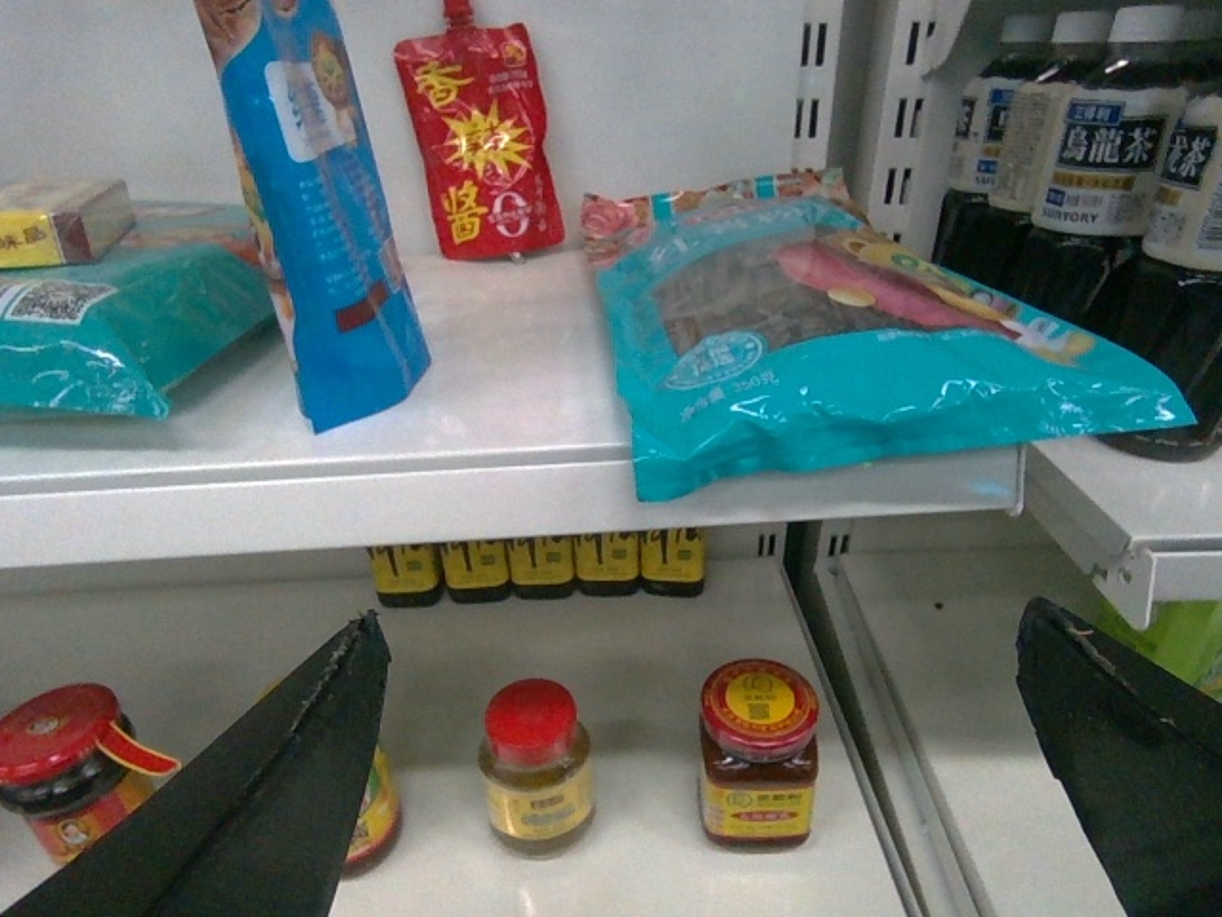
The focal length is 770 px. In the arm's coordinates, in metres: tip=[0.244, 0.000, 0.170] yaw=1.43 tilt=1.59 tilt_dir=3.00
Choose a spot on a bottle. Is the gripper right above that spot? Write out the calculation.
Bottle: at (1117, 115)
Going straight down, the gripper lands: below the picture
Offset right in the picture ~ 0.245 m
Offset up in the picture ~ 0.352 m
Picture right, in the arm's axes = (cos(yaw), sin(yaw)) = (cos(1.43), sin(1.43)) = (0.140, 0.990)
Picture up, in the arm's axes = (-sin(yaw), cos(yaw)) = (-0.990, 0.140)
Move = offset right * picture right + offset up * picture up = 0.245 * (0.140, 0.990) + 0.352 * (-0.990, 0.140) = (-0.314, 0.292) m
Target = tip + move = (0.244, 0.000) + (-0.314, 0.292) = (-0.070, 0.292) m
Length of the move = sqrt((-0.314)**2 + 0.292**2) = 0.429 m
Lined up (within 0.02 m)? 0.429 >= 0.02, so no
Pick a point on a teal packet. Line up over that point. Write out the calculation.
Teal packet: at (787, 339)
Going straight down, the gripper lands: below the picture
Offset right in the picture ~ 0.056 m
Offset up in the picture ~ 0.218 m
Picture right, in the arm's axes = (cos(yaw), sin(yaw)) = (cos(1.43), sin(1.43)) = (0.140, 0.990)
Picture up, in the arm's axes = (-sin(yaw), cos(yaw)) = (-0.990, 0.140)
Move = offset right * picture right + offset up * picture up = 0.056 * (0.140, 0.990) + 0.218 * (-0.990, 0.140) = (-0.208, 0.086) m
Target = tip + move = (0.244, 0.000) + (-0.208, 0.086) = (0.036, 0.086) m
Length of the move = sqrt((-0.208)**2 + 0.086**2) = 0.225 m
Lined up already (within 0.02 m)? 0.225 >= 0.02, so no
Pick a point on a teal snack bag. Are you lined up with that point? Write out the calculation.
Teal snack bag: at (312, 186)
Going straight down, the gripper lands: below the picture
Offset right in the picture ~ -0.123 m
Offset up in the picture ~ 0.223 m
Picture right, in the arm's axes = (cos(yaw), sin(yaw)) = (cos(1.43), sin(1.43)) = (0.140, 0.990)
Picture up, in the arm's axes = (-sin(yaw), cos(yaw)) = (-0.990, 0.140)
Move = offset right * picture right + offset up * picture up = -0.123 * (0.140, 0.990) + 0.223 * (-0.990, 0.140) = (-0.238, -0.091) m
Target = tip + move = (0.244, 0.000) + (-0.238, -0.091) = (0.006, -0.091) m
Length of the move = sqrt((-0.238)**2 + (-0.091)**2) = 0.255 m
Lined up (within 0.02 m)? 0.255 >= 0.02, so no
